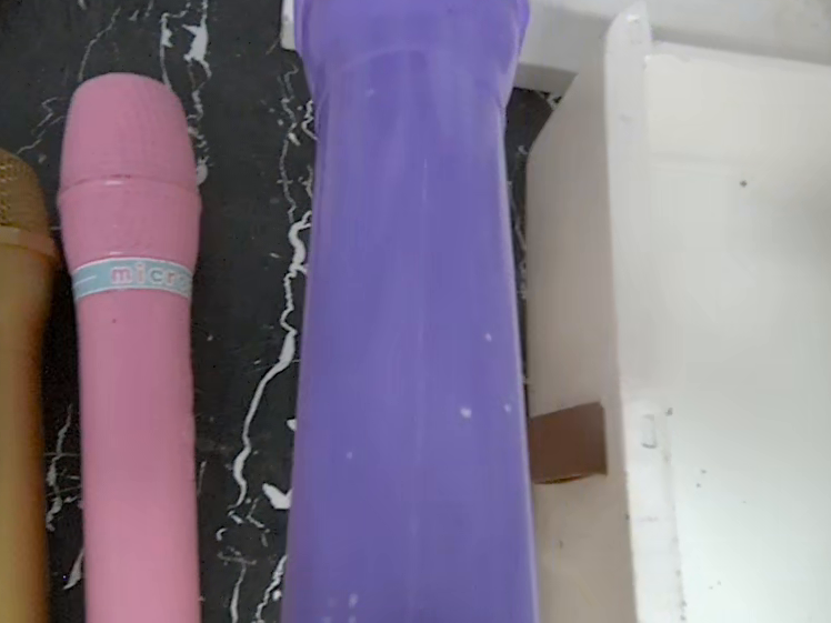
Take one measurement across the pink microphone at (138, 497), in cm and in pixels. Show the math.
Actual size ≈ 3.2 cm
Opposite edges: (83, 498), (195, 497)
Size in the image = √((195 - 83)² + (498 - 497)²) = 112 px
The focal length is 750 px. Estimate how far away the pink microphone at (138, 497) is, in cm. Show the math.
Depth = focal length · actual size / size in the image = 750 · 3.2 / 112 = 21.4 cm
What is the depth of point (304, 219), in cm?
28.7
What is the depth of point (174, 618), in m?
0.220
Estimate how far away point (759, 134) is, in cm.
28.5
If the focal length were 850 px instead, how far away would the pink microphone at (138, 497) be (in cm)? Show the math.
Depth = focal length · actual size / size in the image = 850 · 3.2 / 112 = 24.3 cm
